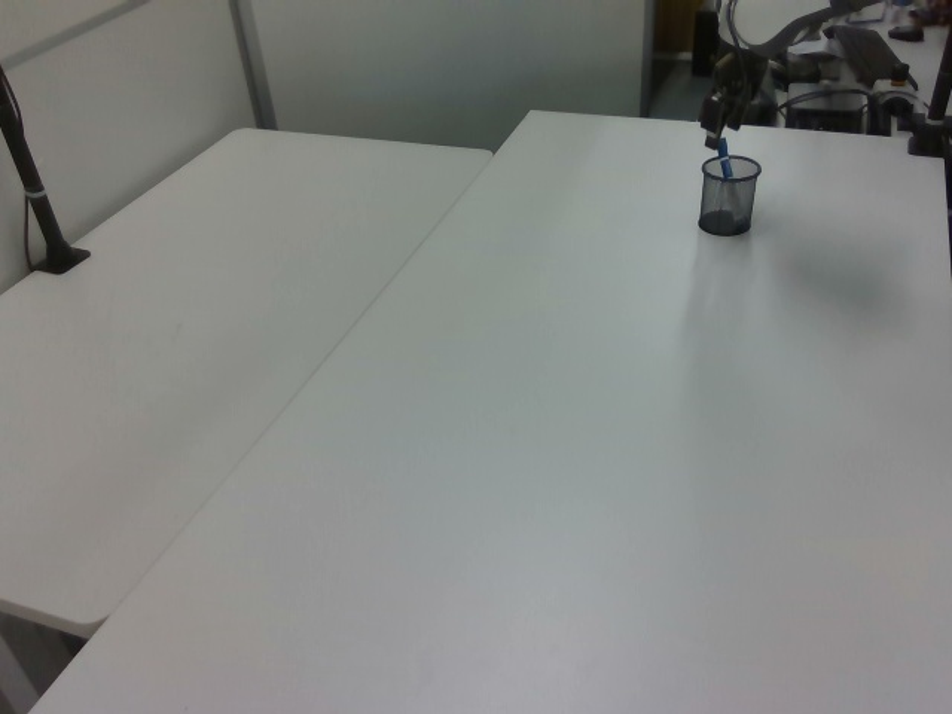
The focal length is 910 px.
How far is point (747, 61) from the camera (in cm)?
130.6
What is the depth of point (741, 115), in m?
1.439
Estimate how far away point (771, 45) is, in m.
1.144
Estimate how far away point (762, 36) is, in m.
1.139
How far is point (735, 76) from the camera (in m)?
1.326
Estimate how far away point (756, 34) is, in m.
1.143
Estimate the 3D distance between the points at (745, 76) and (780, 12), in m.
0.216
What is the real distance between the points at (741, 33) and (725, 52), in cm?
15.9
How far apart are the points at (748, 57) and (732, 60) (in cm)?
2.4
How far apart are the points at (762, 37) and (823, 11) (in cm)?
8.4
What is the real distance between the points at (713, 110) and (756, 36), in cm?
20.9
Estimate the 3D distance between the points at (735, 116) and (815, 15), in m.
0.365
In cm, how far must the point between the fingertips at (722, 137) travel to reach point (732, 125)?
3.3
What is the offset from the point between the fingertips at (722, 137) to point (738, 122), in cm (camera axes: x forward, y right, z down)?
0.2, 2.7, -2.4
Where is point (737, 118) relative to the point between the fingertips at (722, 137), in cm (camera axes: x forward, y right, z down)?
-0.1, 2.3, -3.1
